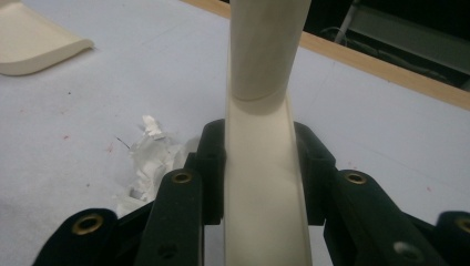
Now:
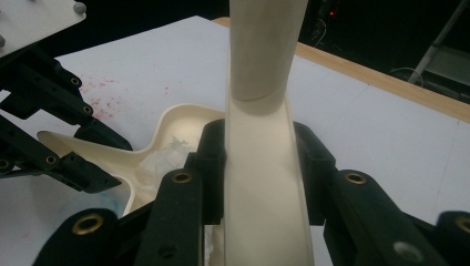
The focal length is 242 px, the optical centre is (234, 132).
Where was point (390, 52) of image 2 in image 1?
[319, 12]
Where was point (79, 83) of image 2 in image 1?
moved
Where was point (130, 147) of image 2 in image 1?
moved
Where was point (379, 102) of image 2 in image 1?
hidden
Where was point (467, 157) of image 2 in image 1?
[333, 90]
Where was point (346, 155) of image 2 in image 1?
hidden
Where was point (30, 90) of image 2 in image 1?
out of view
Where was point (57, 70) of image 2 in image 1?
moved
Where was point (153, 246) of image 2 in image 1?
on the gripper
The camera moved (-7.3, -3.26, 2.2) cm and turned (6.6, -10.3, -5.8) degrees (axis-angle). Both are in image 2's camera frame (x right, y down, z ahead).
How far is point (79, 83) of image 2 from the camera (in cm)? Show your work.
Same point in image 1: it moved, so can't triangulate
Depth ≈ 17.8 cm
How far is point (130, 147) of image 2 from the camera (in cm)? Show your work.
Same point in image 1: it moved, so can't triangulate
Depth ≈ 19.8 cm
